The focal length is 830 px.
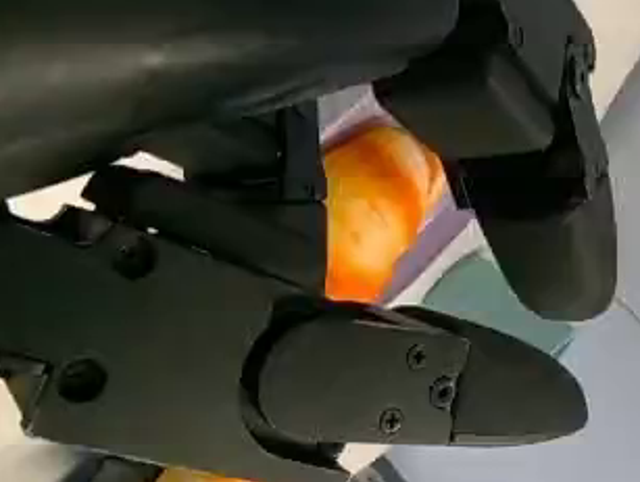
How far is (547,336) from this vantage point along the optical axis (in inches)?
20.58

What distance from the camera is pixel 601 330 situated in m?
0.644

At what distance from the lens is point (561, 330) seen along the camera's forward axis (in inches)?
20.58

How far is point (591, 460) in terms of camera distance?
27.16 inches

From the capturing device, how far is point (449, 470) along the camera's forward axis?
82.3 centimetres

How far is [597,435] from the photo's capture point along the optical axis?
0.677m

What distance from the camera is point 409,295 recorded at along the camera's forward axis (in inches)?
21.55

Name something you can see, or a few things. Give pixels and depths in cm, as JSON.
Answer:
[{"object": "plated bread", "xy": [365, 213], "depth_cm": 32.9}]
